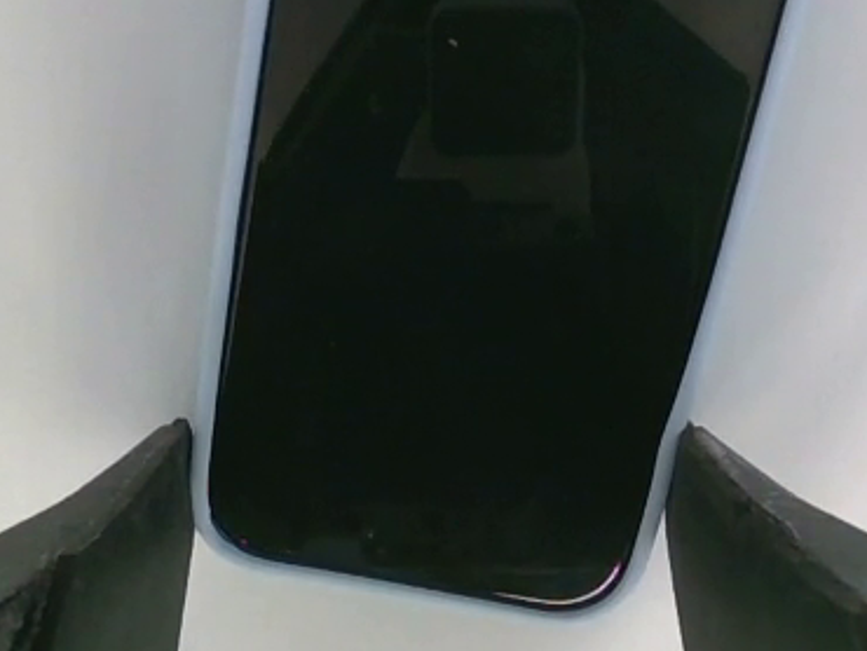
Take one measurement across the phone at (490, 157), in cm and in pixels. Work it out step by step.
Physical size ≈ 7.2 cm
Edge pixels: (235, 117), (730, 196)
Size in the image = √((730 − 235)² + (196 − 117)²) = 501 px
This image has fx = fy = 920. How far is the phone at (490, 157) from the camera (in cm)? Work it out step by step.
Distance = focal length × physical size / size in the image = 920 × 7.2 / 501 = 13.2 cm
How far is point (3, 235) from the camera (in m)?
0.142
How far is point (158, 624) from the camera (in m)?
0.117
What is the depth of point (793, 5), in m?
0.127
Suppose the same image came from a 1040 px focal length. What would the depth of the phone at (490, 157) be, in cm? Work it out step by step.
Distance = focal length × physical size / size in the image = 1040 × 7.2 / 501 = 14.9 cm
